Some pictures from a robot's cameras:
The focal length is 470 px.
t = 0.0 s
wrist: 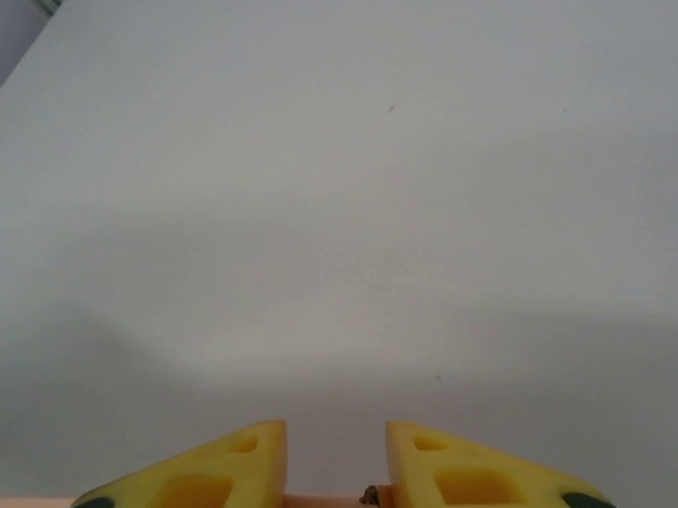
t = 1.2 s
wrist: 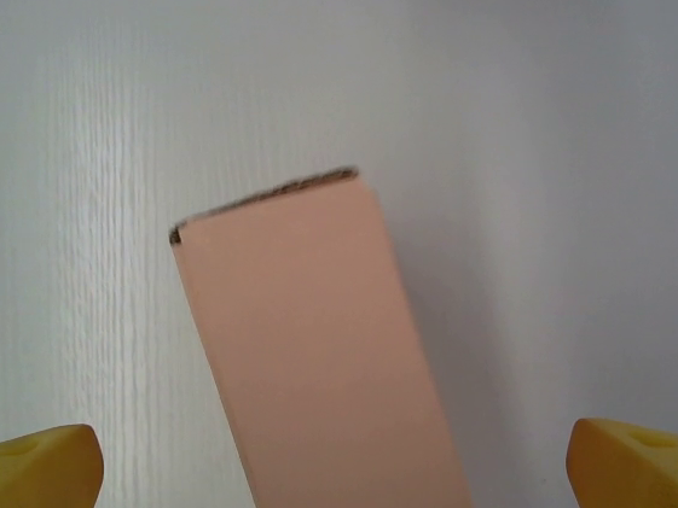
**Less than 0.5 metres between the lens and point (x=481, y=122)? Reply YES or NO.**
YES.

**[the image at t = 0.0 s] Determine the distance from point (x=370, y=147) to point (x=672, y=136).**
Approximately 0.144 metres.

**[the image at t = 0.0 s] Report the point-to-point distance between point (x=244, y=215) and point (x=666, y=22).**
They're about 0.242 metres apart.

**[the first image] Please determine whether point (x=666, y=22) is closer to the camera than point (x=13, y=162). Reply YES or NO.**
YES.

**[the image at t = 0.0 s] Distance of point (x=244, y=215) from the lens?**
Roughly 0.292 metres.

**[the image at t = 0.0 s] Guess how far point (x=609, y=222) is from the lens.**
About 0.196 metres.

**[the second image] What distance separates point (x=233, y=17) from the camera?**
I'd estimate 0.201 metres.

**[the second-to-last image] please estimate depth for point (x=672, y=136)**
Point (x=672, y=136) sits about 0.203 metres away.

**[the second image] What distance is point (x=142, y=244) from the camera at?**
Maybe 0.191 metres.

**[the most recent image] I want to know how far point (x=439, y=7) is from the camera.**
Depth: 0.207 metres.

